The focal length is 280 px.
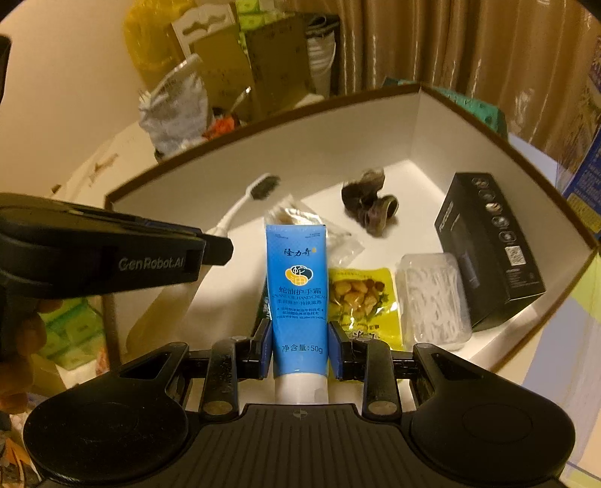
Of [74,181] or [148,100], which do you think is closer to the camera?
[148,100]

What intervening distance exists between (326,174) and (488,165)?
175 millimetres

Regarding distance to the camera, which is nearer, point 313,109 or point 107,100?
point 313,109

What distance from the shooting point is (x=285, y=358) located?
12.8cm

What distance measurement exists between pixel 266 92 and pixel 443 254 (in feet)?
2.97

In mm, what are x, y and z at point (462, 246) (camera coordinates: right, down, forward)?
(144, -11, 217)

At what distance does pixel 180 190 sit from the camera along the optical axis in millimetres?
235

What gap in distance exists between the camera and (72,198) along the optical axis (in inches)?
34.54

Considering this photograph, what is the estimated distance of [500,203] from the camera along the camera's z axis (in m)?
0.19

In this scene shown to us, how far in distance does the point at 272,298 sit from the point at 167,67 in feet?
4.27

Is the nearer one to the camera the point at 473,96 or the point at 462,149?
the point at 462,149

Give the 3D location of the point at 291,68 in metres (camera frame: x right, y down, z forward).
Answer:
(-0.029, -0.758, 0.927)

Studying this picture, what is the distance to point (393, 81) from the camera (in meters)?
0.41

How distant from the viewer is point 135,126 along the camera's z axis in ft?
3.62

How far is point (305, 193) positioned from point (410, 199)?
123 millimetres

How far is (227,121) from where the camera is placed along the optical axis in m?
0.83

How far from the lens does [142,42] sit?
0.79m
